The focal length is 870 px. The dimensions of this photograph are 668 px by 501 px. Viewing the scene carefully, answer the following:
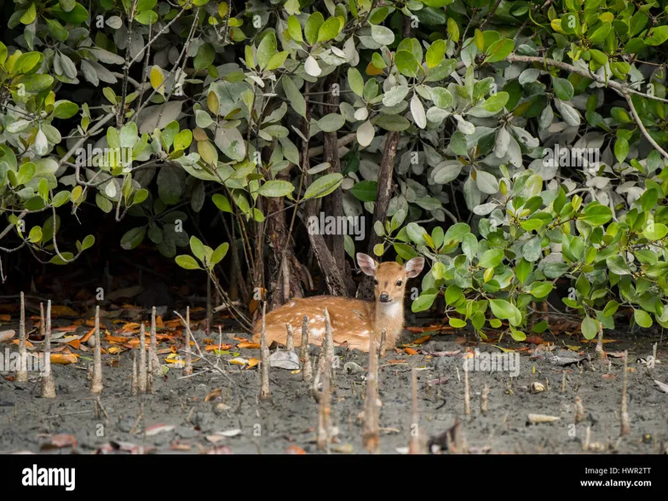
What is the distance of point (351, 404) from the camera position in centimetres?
455

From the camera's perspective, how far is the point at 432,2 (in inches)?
219

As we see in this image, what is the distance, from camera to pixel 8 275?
8.35 metres

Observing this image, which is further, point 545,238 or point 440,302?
point 440,302

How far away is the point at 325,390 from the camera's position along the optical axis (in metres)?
3.88

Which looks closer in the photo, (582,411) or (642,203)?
(582,411)

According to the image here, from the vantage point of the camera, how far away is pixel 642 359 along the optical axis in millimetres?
5924

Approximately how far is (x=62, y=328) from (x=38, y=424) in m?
2.59

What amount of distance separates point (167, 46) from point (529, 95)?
2.70 m

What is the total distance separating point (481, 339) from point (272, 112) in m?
2.36

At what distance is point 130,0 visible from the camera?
17.9 ft

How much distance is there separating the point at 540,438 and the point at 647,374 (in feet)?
5.67

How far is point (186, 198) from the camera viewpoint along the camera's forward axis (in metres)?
7.24

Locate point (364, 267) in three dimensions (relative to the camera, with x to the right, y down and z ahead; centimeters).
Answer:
(24, 13, 689)

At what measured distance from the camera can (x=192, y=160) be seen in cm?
545

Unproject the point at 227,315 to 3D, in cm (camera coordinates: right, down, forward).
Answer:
(-92, 56, 755)

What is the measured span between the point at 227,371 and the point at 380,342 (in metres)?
1.28

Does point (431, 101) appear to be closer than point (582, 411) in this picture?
No

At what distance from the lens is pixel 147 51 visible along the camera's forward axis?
19.0ft

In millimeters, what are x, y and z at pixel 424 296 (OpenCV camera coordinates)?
(607, 311, 5826)

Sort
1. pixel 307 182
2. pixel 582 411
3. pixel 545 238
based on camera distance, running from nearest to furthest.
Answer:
pixel 582 411 < pixel 545 238 < pixel 307 182

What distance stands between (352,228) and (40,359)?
9.01 ft

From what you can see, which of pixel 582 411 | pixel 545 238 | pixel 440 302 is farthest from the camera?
pixel 440 302
